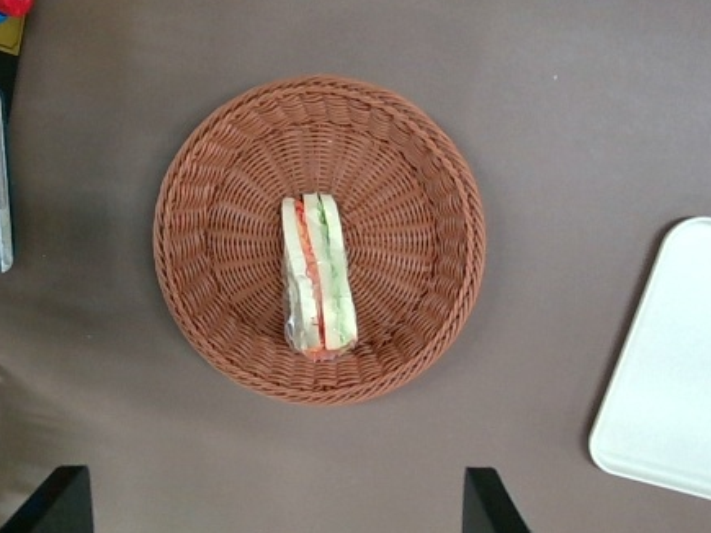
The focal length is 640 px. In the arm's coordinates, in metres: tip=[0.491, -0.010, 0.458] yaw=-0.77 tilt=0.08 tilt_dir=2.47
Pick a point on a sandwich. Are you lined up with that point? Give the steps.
Sandwich: at (322, 322)
Going straight down, the gripper lands at: (353, 246)
Gap right in the picture ≈ -0.023 m
Gap up in the picture ≈ -0.056 m
Picture right, in the arm's axes = (cos(yaw), sin(yaw)) = (cos(-0.77), sin(-0.77)) = (0.718, -0.696)
Picture up, in the arm's axes = (-sin(yaw), cos(yaw)) = (0.696, 0.718)
Move = gap right * picture right + gap up * picture up = -0.023 * (0.718, -0.696) + (-0.056) * (0.696, 0.718) = (-0.055, -0.024) m
Goal = tip + move = (0.491, -0.010) + (-0.055, -0.024) = (0.436, -0.034) m
Distance to move = sqrt((-0.055)^2 + (-0.024)^2) = 0.060 m
Lined up (within 0.02 m)? 0.060 >= 0.02, so no
